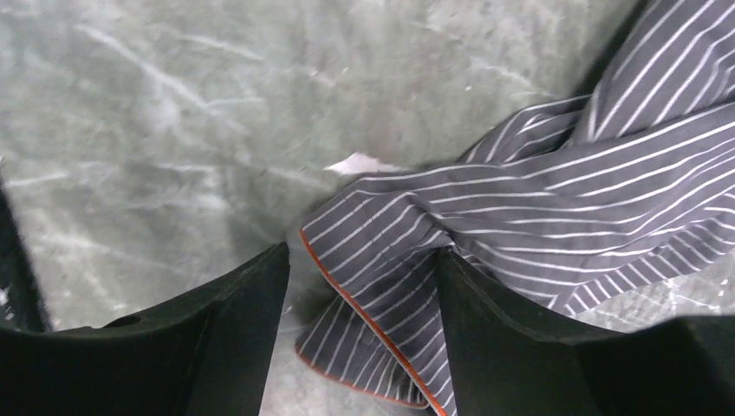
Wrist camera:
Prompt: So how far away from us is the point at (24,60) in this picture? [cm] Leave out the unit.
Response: 10.4

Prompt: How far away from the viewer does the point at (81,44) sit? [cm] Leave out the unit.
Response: 10.5

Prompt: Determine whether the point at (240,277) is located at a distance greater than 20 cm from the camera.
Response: no

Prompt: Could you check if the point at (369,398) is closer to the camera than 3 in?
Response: no

